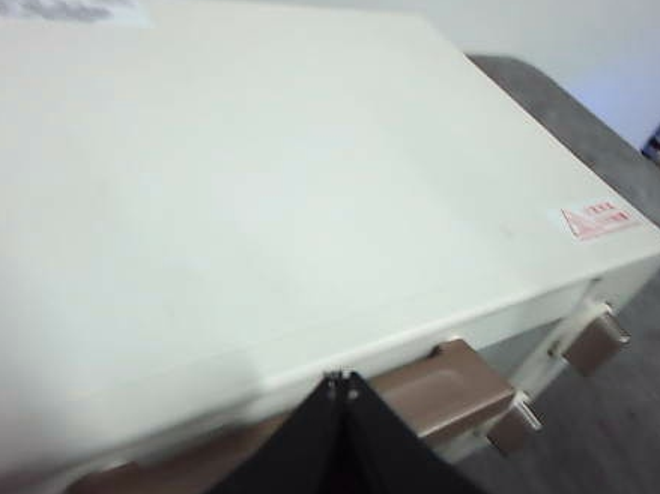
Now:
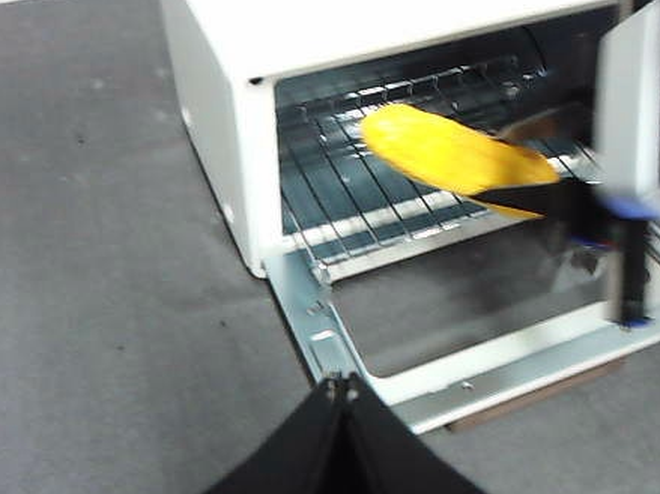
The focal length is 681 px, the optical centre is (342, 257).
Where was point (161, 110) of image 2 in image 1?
out of view
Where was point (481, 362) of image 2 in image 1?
out of view
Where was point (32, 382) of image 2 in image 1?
out of view
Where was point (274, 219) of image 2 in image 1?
out of view
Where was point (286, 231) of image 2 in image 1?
out of view
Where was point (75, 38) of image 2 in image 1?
out of view
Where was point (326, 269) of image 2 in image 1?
out of view
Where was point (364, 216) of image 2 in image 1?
out of view
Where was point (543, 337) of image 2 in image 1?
out of view
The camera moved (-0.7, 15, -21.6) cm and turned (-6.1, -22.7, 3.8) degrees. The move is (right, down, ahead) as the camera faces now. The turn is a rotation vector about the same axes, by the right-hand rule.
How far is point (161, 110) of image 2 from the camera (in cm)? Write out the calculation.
In image 1: out of view, so can't triangulate
Depth ≈ 65.5 cm
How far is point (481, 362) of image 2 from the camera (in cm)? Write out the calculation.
In image 1: out of view, so can't triangulate
Depth ≈ 43.0 cm
